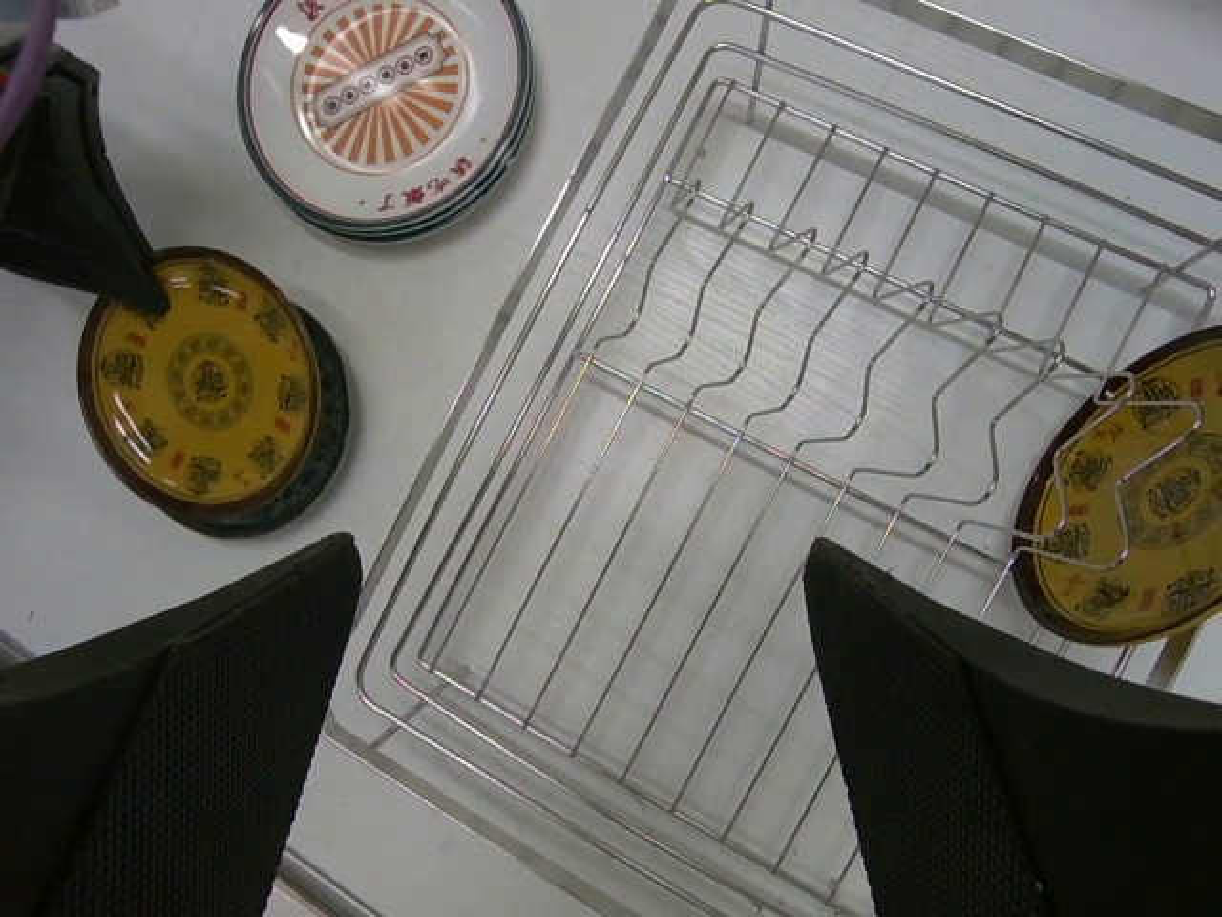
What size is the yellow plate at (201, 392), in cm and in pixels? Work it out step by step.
Real size: about 12.3 cm
Edges: (148, 318), (281, 488)
Apparent size = sqrt((281 - 148)^2 + (488 - 318)^2) = 216 px
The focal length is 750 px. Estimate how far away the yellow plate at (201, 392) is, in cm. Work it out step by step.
Distance from the camera = focal length * real size / apparent size = 750 * 12.3 / 216 = 42.7 cm
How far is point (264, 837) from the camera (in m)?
0.110
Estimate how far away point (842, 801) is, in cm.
39.8
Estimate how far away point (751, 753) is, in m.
0.407
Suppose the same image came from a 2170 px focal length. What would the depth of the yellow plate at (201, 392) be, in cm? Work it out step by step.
Distance from the camera = focal length * real size / apparent size = 2170 * 12.3 / 216 = 123.6 cm
